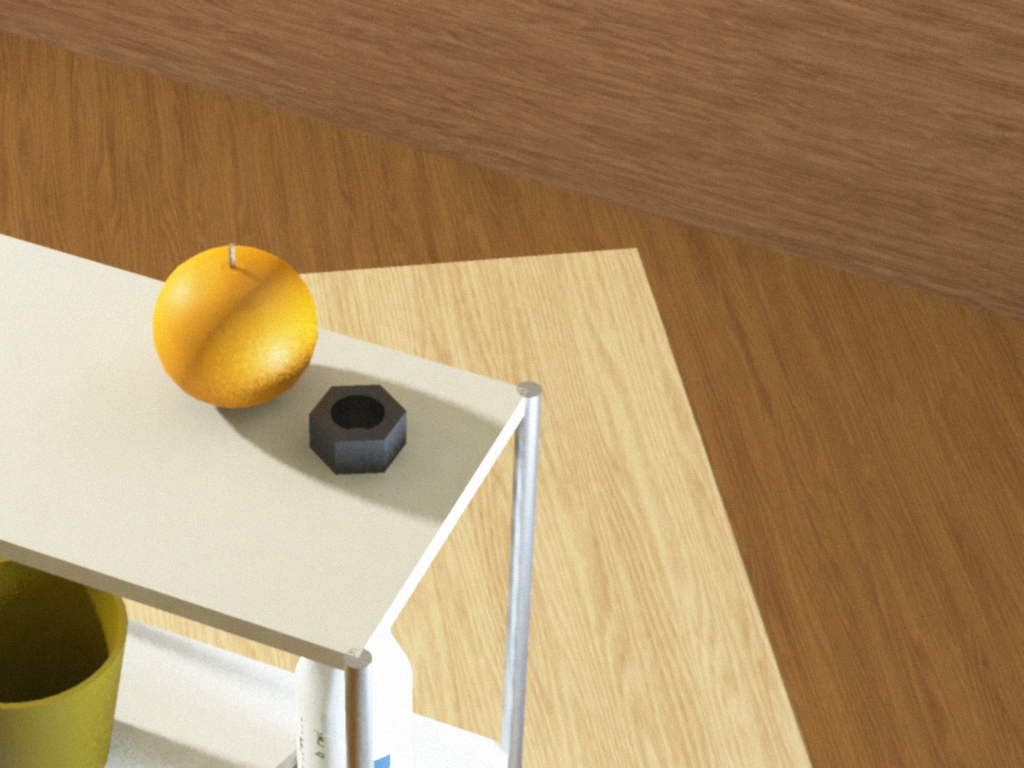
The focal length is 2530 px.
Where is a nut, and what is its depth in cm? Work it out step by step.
Location: (357, 414)
Edge pixels: (309, 431), (405, 428)
Size in pixels = sqrt((405 - 309)^2 + (431 - 428)^2) = 96 px
True size: about 3.6 cm
Distance = focal length * true size / size in pixels = 2530 * 3.6 / 96 = 94.9 cm
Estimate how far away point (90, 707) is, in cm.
106.1
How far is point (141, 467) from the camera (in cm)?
95.4
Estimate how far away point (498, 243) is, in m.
3.45
